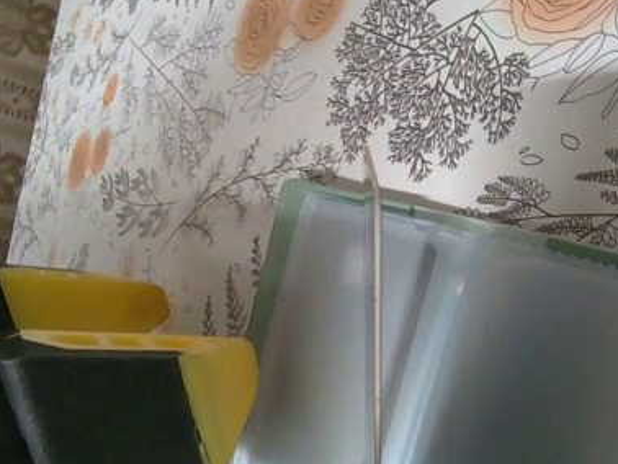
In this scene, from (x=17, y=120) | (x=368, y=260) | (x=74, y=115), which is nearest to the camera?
(x=368, y=260)

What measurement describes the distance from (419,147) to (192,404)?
92 millimetres

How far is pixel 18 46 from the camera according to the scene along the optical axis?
618 millimetres

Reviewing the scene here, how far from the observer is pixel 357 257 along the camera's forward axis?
18.4 centimetres

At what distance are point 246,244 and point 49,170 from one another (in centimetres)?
30.1

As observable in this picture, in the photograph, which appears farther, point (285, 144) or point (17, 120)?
point (17, 120)

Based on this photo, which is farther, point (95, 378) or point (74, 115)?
point (74, 115)

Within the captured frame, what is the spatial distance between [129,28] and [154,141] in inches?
4.20

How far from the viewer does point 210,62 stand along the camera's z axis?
303 mm

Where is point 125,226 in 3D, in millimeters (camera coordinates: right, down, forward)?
(-97, -2, 349)

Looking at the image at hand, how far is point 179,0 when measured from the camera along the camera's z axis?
0.350 metres

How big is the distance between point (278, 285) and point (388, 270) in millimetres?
56

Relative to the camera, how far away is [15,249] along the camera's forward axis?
0.528 metres

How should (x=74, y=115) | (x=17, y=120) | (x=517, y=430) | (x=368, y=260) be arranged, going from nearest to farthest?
(x=517, y=430) < (x=368, y=260) < (x=74, y=115) < (x=17, y=120)

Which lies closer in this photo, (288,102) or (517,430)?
(517,430)

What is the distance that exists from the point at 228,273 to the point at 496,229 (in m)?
0.129

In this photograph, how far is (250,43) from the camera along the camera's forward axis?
0.275 metres

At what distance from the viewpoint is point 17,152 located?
619mm

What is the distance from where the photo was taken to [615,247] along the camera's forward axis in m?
0.126

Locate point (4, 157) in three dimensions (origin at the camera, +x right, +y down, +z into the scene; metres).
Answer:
(-0.276, -0.066, 0.613)

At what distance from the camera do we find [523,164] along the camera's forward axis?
5.87 inches

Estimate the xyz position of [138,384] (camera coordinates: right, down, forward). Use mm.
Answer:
(-38, 35, 146)

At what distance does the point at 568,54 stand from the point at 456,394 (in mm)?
83
